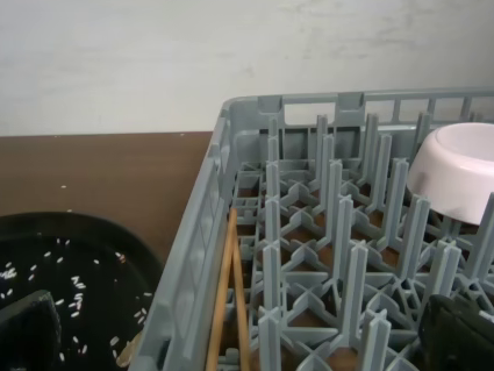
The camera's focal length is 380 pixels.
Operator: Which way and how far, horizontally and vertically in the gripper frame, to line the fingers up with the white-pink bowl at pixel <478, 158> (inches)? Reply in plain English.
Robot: The sideways and vertical offset from the gripper's axis to the white-pink bowl at pixel <478, 158> is 7.7 inches right and 1.7 inches down.
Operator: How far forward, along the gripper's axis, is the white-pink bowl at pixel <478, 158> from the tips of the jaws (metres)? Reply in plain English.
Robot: Along the gripper's pointing direction, the white-pink bowl at pixel <478, 158> lies ahead of the fingertips by 0.209 metres.
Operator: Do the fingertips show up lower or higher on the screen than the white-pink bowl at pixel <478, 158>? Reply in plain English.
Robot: In the picture, the fingertips appear lower than the white-pink bowl at pixel <478, 158>.
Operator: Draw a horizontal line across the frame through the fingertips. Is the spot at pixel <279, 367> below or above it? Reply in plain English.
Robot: In the frame, the spot at pixel <279, 367> is below the fingertips.
